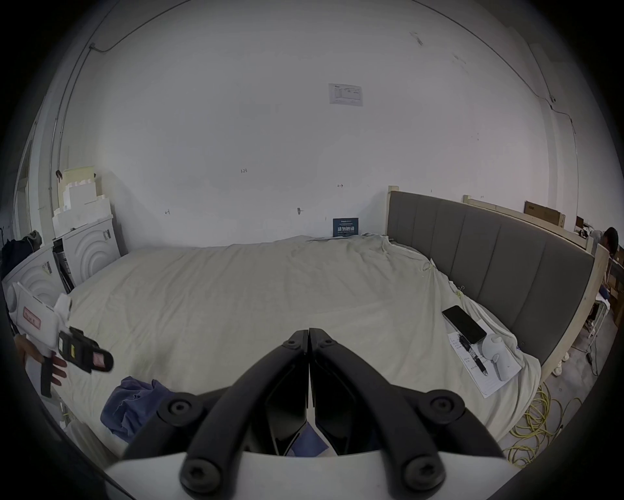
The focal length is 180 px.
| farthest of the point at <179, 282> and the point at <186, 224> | point at <186, 224> |
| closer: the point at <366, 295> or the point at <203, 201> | point at <366, 295> |
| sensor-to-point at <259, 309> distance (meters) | 0.54 |
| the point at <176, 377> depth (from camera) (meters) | 0.28 |
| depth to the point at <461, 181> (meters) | 1.19 |
